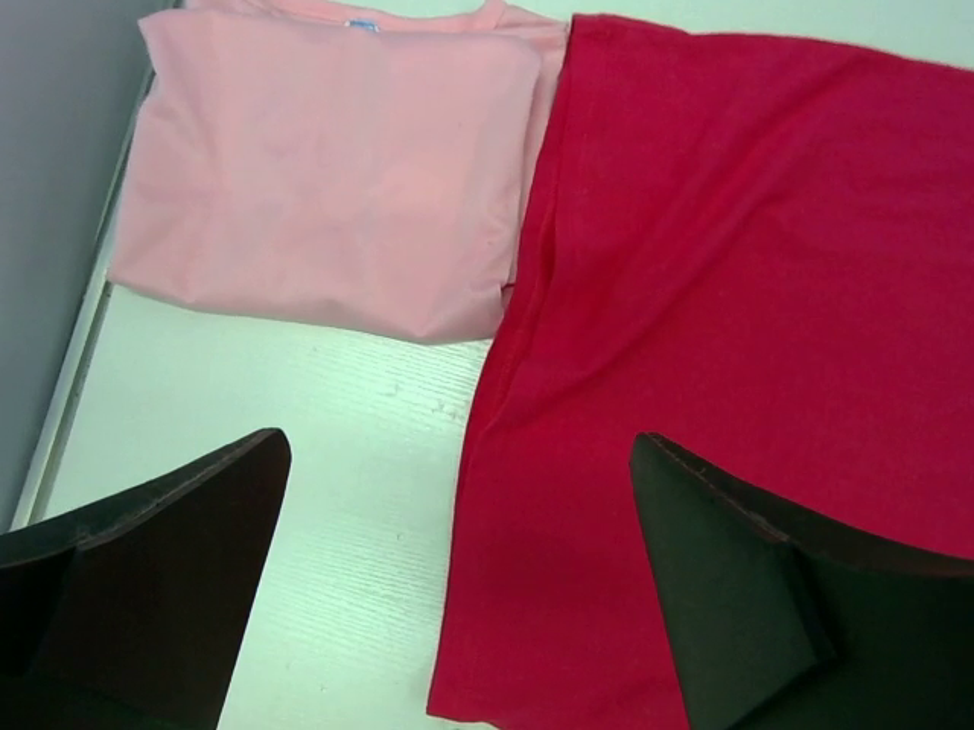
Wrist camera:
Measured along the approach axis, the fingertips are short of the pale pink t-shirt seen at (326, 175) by 24.8 centimetres.
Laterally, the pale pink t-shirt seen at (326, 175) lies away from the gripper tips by 9.3 centimetres left.
